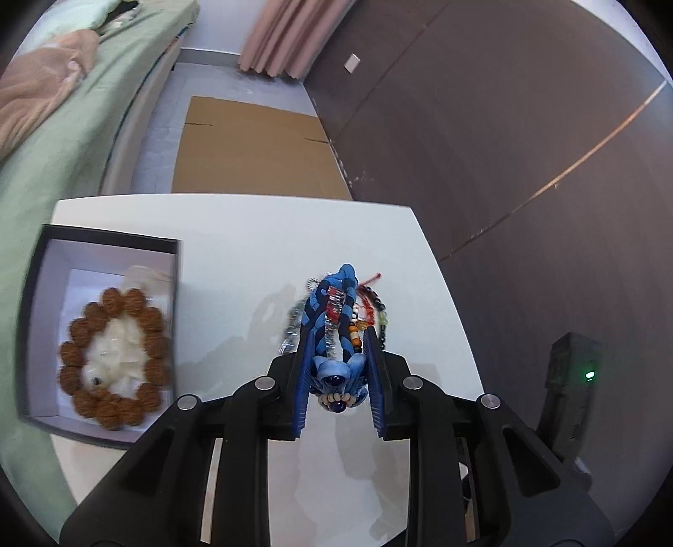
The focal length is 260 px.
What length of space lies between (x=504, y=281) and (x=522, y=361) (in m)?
0.219

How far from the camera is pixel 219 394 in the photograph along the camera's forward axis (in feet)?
0.501

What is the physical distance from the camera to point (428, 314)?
288mm

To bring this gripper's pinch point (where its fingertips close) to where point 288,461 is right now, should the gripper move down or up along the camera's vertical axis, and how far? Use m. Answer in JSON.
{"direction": "down", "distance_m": 0.107}

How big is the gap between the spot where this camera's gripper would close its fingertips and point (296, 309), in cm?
8.8

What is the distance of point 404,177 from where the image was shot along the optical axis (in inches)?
32.30

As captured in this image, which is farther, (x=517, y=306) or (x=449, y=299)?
(x=517, y=306)

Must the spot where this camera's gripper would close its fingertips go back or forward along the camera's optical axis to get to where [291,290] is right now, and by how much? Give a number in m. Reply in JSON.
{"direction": "forward", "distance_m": 0.090}

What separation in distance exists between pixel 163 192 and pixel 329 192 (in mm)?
614

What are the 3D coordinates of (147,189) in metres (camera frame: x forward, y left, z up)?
(0.611, 0.583, 0.246)

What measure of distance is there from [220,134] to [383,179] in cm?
66.6

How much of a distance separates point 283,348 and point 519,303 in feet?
1.974

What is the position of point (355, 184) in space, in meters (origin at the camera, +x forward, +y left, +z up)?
(1.030, -0.078, 0.352)

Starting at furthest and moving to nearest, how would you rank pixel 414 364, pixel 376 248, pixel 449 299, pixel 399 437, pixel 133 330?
pixel 449 299 > pixel 376 248 > pixel 414 364 > pixel 133 330 > pixel 399 437

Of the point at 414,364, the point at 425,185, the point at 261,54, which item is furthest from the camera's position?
the point at 261,54

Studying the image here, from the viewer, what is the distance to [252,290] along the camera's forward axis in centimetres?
20.1

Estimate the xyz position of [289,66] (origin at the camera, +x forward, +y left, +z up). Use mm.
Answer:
(1187, 283, 1226)

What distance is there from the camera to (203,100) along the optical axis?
886mm

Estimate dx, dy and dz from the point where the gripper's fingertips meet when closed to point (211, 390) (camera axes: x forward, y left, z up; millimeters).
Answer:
(20, 87, -49)

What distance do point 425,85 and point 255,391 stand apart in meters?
0.969

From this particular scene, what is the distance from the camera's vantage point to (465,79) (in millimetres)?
561

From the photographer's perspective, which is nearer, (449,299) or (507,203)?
(449,299)

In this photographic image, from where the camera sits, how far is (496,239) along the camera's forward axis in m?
0.575

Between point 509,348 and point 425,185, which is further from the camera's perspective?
point 425,185

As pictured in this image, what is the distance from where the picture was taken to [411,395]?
0.070 metres

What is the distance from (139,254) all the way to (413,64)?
1.029 meters

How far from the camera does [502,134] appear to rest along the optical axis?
1.697ft
